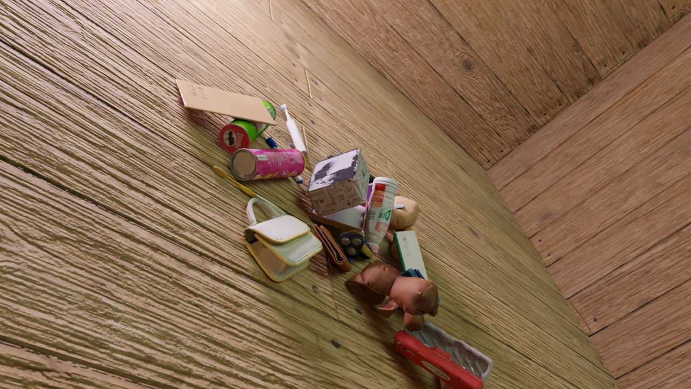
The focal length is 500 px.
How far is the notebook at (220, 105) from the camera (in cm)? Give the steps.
Opposite edges: (179, 92), (269, 113)
Real span parallel to the image plane ≈ 21.0 cm
Span in pixels = sqrt((269 - 179)^2 + (113 - 92)^2) = 92 px
Depth = focal length * real span / span in pixels = 500 * 21.0 / 92 = 114.1 cm
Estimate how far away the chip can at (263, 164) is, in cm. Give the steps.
Opposite edges: (230, 164), (305, 164)
Real span parallel to the image plane ≈ 17.2 cm
Span in pixels = 305 - 230 = 75 px
Depth = focal length * real span / span in pixels = 500 * 17.2 / 75 = 114.7 cm
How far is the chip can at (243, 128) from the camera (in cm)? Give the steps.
Opposite edges: (220, 147), (275, 110)
Real span parallel to the image plane ≈ 15.7 cm
Span in pixels = sqrt((275 - 220)^2 + (147 - 110)^2) = 66 px
Depth = focal length * real span / span in pixels = 500 * 15.7 / 66 = 118.9 cm
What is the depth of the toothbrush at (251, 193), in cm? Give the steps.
Opposite edges: (214, 165), (279, 216)
Real span parallel to the image plane ≈ 17.4 cm
Span in pixels = sqrt((279 - 214)^2 + (216 - 165)^2) = 83 px
Depth = focal length * real span / span in pixels = 500 * 17.4 / 83 = 104.8 cm
